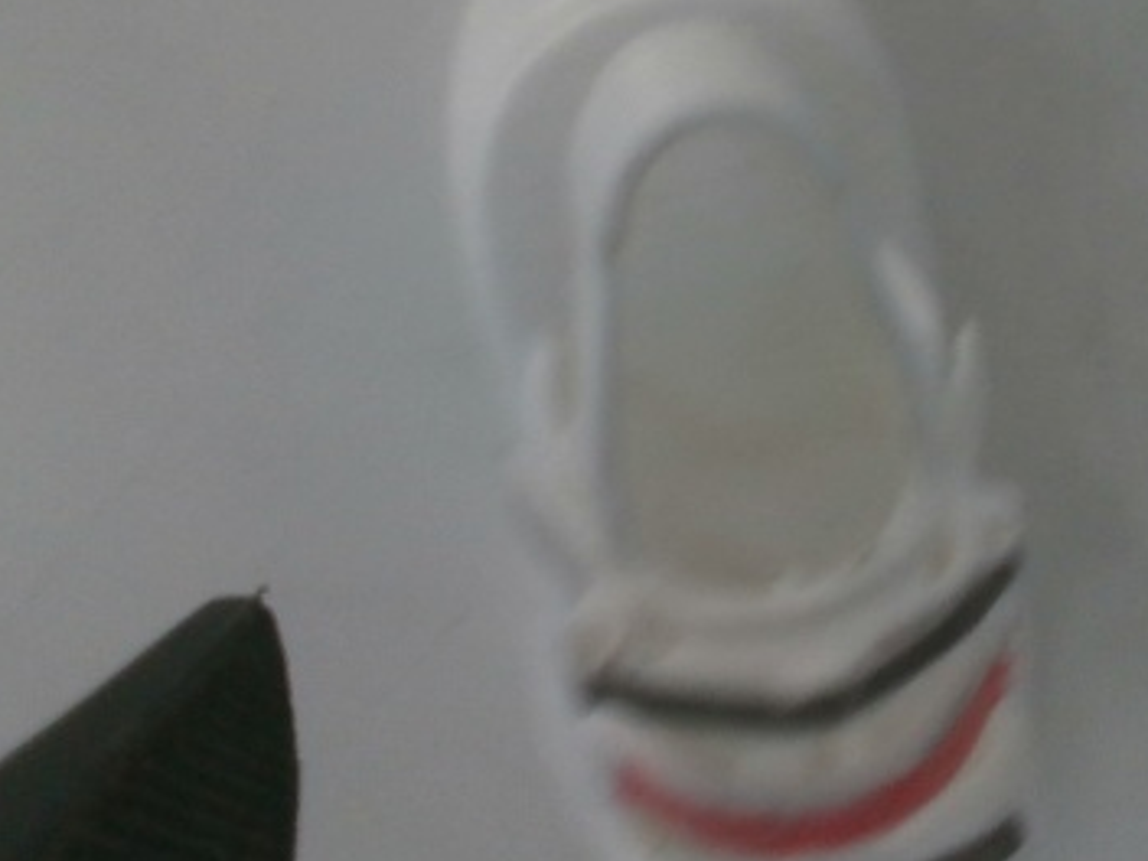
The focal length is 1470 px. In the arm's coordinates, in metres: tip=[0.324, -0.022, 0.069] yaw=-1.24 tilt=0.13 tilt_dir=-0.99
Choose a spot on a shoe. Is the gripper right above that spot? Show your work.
Shoe: at (745, 379)
Going straight down, the gripper lands at: (698, 483)
Error right in the picture: about 0.006 m
Error up in the picture: about 0.011 m
Picture right, in the arm's axes = (cos(yaw), sin(yaw)) = (cos(-1.24), sin(-1.24)) = (0.325, -0.946)
Picture up, in the arm's axes = (-sin(yaw), cos(yaw)) = (0.946, 0.325)
Move = error right * picture right + error up * picture up = 0.006 * (0.325, -0.946) + 0.011 * (0.946, 0.325) = (0.012, -0.002) m
New position = tip + move = (0.324, -0.022) + (0.012, -0.002) = (0.336, -0.024) m
Distance to move = sqrt(0.012^2 + (-0.002)^2) = 0.012 m
Lined up (within 0.02 m)? 0.012 < 0.02, so yes
